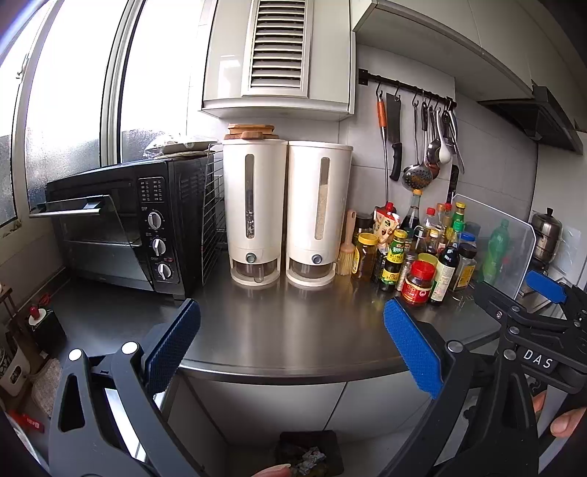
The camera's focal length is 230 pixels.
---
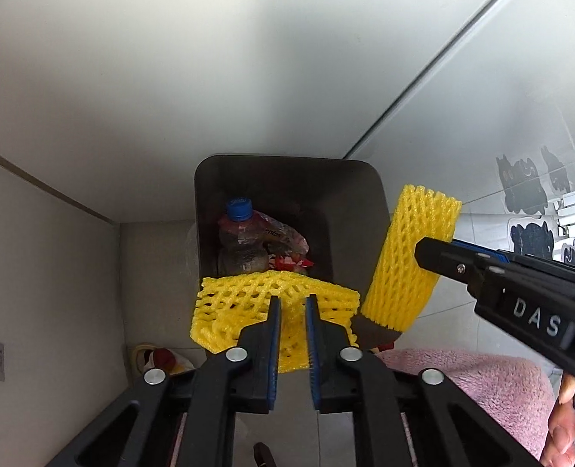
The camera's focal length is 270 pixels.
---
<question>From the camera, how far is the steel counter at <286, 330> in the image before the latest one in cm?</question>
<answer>46.9</answer>
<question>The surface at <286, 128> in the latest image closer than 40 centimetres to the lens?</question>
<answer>yes</answer>
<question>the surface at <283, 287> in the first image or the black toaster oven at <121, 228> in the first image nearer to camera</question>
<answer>black toaster oven at <121, 228> in the first image</answer>
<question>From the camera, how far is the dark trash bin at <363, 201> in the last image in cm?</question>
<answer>29.6</answer>
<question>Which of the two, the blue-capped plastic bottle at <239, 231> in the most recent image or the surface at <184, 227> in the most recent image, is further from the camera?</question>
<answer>surface at <184, 227> in the most recent image</answer>
